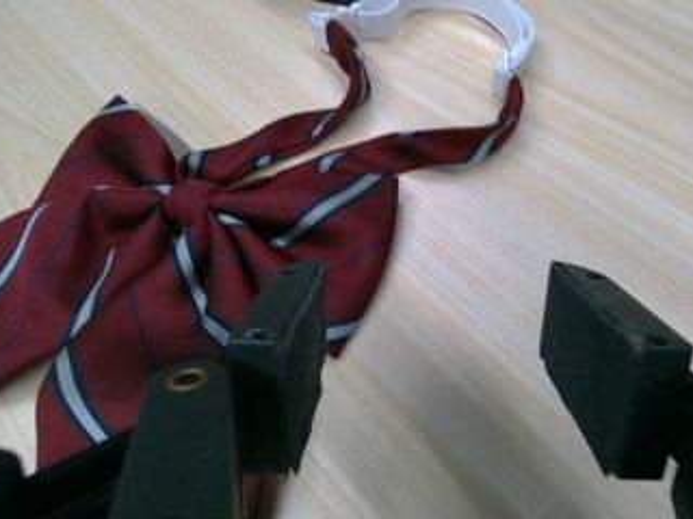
<question>the depth at pixel (x=516, y=450)?</question>
<answer>Roughly 0.119 m from the viewpoint.</answer>
<question>the depth at pixel (x=438, y=411)?</question>
<answer>Roughly 0.127 m from the viewpoint.</answer>
<question>the depth at pixel (x=468, y=360)?</question>
<answer>Roughly 0.131 m from the viewpoint.</answer>
<question>the depth at pixel (x=453, y=163)?</question>
<answer>Roughly 0.153 m from the viewpoint.</answer>
<question>the depth at pixel (x=128, y=323)?</question>
<answer>Roughly 0.143 m from the viewpoint.</answer>
